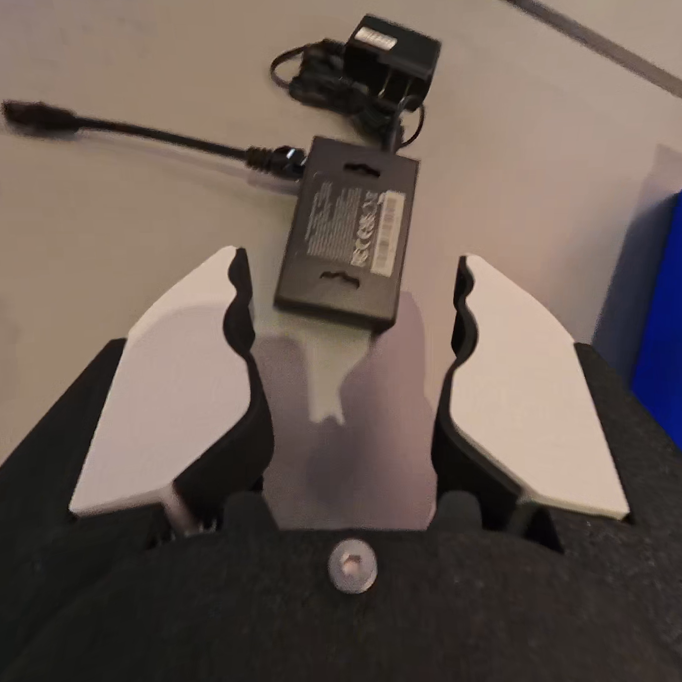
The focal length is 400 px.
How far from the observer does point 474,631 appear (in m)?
0.05

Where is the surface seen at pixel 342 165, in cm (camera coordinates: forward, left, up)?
(17.9, -0.1, 8.4)

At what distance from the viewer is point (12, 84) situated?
202 millimetres

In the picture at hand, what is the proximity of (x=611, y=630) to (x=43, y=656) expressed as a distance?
0.196ft

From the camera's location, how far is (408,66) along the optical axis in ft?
0.70

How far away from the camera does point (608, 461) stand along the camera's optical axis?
0.07 metres

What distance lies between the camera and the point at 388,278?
0.571ft

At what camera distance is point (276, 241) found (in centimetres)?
20.1

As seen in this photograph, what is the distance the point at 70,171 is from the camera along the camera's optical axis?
19.4cm

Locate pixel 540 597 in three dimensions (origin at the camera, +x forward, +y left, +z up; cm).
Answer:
(5.0, -2.3, -2.9)

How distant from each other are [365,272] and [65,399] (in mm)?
121

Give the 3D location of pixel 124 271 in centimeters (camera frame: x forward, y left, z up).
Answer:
(18.6, 9.9, 3.4)

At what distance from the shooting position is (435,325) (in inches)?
7.90

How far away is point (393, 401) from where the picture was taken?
0.19m
